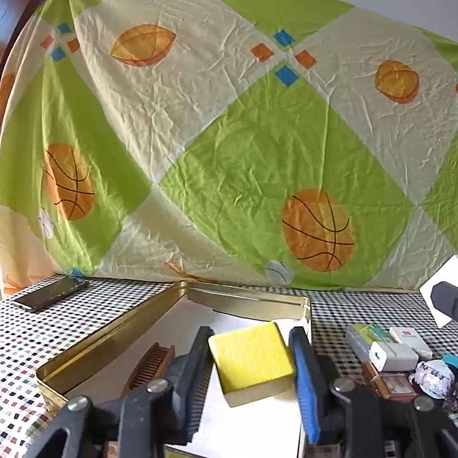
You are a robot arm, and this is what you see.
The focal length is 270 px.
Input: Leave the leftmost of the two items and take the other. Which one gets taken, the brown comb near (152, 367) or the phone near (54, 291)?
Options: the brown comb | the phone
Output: the brown comb
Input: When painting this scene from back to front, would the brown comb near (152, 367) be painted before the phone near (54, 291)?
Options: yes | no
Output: no
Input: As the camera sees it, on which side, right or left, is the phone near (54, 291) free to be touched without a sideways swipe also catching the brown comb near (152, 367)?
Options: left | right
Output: left
